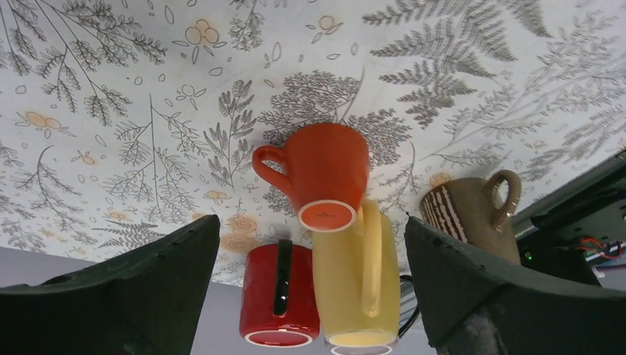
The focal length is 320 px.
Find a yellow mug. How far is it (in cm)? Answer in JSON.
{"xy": [362, 281], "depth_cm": 24.6}
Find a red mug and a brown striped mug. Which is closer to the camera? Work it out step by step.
Red mug: at (280, 303), depth ≈ 29.4 cm
Brown striped mug: at (472, 211), depth ≈ 24.1 cm
Compare the depths: 24.1 < 29.4
Closer to the camera: brown striped mug
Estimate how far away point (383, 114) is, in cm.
21.0
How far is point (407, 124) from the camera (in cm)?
21.7
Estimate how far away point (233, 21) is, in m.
0.165
